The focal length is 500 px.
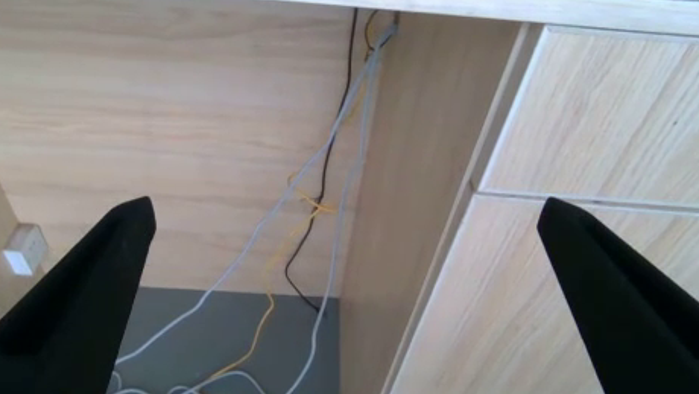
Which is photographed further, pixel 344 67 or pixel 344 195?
pixel 344 195

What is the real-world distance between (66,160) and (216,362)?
55.9 centimetres

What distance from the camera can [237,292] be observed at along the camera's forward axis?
4.266 ft

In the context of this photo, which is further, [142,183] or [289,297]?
[289,297]

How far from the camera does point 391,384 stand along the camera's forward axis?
2.130ft

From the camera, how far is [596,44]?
33.4 cm

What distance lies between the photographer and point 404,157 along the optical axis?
26.14 inches

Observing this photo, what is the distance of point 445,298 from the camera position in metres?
0.512

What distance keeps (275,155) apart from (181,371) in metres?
0.561

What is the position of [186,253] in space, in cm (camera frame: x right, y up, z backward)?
(-39.3, -13.8, -120.7)

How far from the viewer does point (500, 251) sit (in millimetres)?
465

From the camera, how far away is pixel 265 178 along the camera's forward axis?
1059 mm

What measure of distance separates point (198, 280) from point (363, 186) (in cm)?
54.8

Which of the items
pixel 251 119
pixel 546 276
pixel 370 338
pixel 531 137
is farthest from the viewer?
pixel 251 119

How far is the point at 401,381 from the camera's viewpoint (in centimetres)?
62.9

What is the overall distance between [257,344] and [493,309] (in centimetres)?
81.4

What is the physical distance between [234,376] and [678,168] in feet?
3.307

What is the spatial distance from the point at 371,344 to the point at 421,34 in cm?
45.4

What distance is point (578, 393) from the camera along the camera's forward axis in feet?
2.046

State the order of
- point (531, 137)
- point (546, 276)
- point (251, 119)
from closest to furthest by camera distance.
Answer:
point (531, 137), point (546, 276), point (251, 119)

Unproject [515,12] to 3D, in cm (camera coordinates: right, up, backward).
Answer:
(10.2, 11.2, -32.9)

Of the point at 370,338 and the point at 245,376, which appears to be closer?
the point at 370,338

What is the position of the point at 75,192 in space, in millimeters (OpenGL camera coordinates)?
(-594, 10, -1075)
